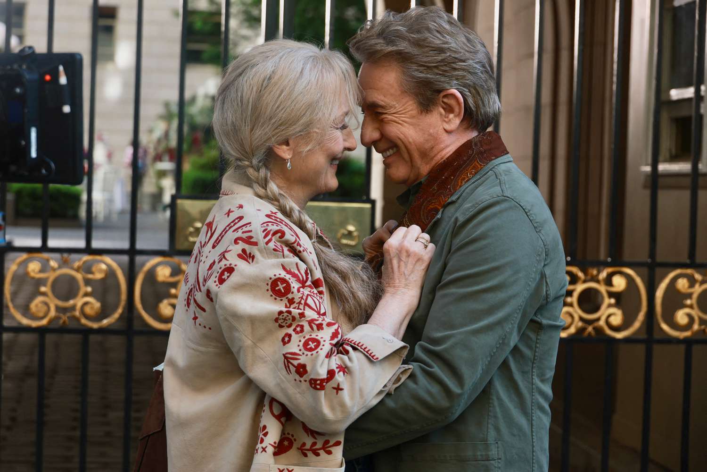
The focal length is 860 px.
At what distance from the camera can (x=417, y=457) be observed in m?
1.89

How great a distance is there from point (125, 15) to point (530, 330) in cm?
3118

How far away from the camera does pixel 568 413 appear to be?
11.2 ft

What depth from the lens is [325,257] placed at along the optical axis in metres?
1.87

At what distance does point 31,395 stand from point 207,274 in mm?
5516

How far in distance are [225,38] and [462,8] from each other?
2.97ft

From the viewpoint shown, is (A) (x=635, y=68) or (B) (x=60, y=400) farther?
(B) (x=60, y=400)

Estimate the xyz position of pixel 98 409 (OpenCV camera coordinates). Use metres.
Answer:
(-1.91, 1.30, 6.46)

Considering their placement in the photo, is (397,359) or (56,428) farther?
(56,428)

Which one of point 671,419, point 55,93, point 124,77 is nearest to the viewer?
point 55,93

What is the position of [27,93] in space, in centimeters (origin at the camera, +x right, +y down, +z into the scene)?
(-115, -50, 304)

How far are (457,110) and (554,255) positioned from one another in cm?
43

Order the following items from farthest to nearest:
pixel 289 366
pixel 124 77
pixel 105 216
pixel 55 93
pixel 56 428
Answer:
pixel 124 77, pixel 105 216, pixel 56 428, pixel 55 93, pixel 289 366

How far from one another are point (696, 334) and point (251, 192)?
12.3ft

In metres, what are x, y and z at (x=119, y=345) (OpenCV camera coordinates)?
(-2.44, 1.14, 9.03)

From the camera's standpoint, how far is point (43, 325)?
125 inches

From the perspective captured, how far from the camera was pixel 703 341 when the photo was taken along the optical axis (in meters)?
3.39

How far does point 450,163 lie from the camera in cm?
208

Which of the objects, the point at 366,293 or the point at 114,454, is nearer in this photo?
the point at 366,293

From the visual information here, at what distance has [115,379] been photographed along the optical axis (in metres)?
7.35

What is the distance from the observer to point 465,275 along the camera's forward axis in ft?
5.93

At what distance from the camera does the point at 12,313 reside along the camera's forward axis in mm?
3150

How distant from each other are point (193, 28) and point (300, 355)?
23.7 m
